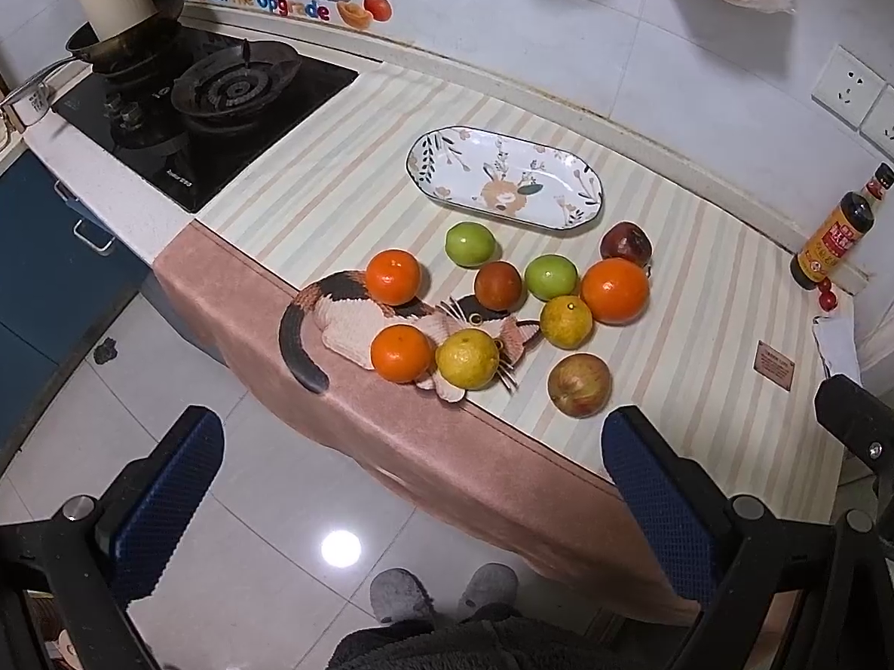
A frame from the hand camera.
(1) Seen from the camera, which is farther off, the orange at [614, 287] or the gas stove?
Solution: Farther: the gas stove
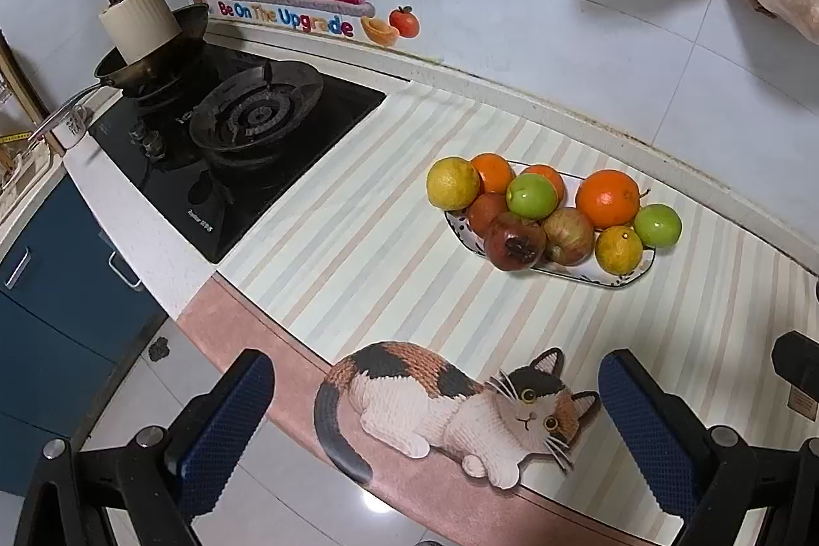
(2) Seen from the camera, which is farther off, the bruised apple at [515, 241] or the fruit plate?
Solution: Farther: the fruit plate
